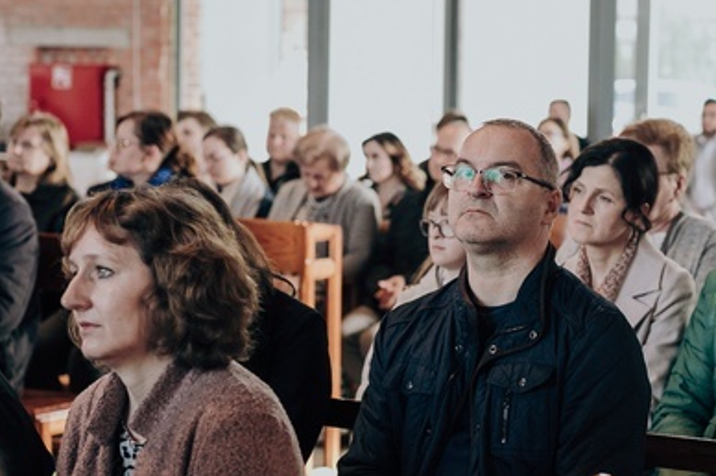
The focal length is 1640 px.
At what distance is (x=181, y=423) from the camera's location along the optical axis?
7.37ft

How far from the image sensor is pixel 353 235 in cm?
746

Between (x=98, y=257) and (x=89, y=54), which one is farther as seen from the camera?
(x=89, y=54)

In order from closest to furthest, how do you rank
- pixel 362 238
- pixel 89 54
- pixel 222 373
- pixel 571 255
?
pixel 222 373 < pixel 571 255 < pixel 362 238 < pixel 89 54

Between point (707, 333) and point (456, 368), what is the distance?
3.26ft

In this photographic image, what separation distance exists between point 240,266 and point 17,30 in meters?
10.8

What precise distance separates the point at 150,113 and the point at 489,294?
444 centimetres

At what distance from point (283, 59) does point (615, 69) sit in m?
2.69

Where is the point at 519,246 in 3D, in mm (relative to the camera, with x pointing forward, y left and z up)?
(2928, -290, -15)

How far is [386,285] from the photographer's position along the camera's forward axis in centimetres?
706

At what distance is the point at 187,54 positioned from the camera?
12180 mm

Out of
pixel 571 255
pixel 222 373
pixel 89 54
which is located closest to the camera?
pixel 222 373

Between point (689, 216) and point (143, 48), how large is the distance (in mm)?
7986

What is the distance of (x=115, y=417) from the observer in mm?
2375

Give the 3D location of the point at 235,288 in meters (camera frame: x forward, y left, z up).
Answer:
(2.38, 0.18, -0.07)

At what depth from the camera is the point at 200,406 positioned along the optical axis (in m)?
2.25

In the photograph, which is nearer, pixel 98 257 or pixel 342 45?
pixel 98 257

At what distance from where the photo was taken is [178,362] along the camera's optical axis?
7.64 ft

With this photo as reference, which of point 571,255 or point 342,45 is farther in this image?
point 342,45

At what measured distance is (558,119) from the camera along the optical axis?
1007 cm

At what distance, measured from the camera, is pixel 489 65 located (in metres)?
11.1

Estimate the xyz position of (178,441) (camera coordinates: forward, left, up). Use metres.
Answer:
(2.23, 0.24, -0.28)

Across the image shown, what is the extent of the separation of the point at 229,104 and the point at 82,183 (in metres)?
1.38
